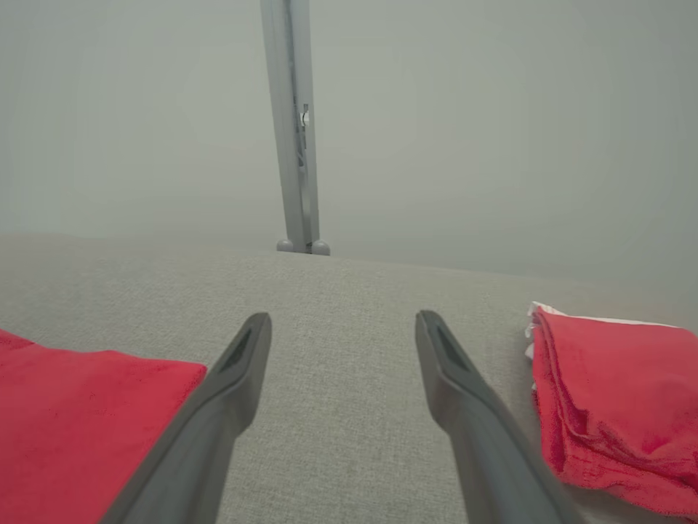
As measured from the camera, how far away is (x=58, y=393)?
221 millimetres

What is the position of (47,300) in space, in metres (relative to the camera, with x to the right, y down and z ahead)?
(-0.314, 0.039, 0.356)

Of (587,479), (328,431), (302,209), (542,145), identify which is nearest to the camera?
(587,479)

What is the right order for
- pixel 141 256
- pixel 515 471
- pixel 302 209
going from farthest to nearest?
pixel 302 209, pixel 141 256, pixel 515 471

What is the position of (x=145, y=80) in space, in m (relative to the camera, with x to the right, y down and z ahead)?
(-0.374, -0.332, 0.666)

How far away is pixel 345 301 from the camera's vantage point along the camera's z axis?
0.356m

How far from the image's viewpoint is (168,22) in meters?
0.611

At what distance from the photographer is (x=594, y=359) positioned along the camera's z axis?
0.751 feet

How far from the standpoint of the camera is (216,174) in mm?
730

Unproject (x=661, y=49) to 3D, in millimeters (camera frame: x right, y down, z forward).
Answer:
(419, -285, 494)

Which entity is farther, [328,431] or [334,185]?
[334,185]

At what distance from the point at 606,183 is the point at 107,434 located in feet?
2.336

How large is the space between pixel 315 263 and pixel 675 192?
575 mm

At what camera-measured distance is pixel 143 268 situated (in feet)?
1.361

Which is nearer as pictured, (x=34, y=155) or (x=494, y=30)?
(x=494, y=30)

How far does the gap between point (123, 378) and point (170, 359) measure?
43mm

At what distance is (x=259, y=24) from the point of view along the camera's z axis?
1.927 feet

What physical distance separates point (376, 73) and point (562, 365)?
52.4 centimetres

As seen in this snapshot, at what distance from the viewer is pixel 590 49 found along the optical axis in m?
0.514

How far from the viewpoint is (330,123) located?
0.644 metres

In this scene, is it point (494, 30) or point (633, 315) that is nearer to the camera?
point (633, 315)

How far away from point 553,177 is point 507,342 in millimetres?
406

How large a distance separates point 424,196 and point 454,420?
2.030 feet
